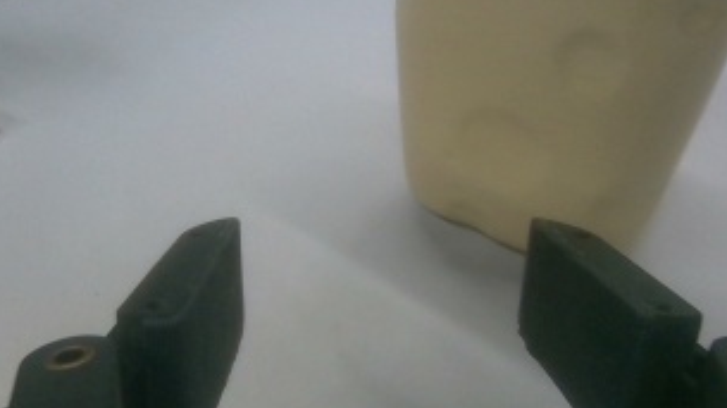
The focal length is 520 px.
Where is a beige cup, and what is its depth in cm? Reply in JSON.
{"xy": [568, 32], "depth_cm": 11.6}
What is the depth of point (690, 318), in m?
0.067
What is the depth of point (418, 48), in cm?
14.4
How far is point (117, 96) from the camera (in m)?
0.286
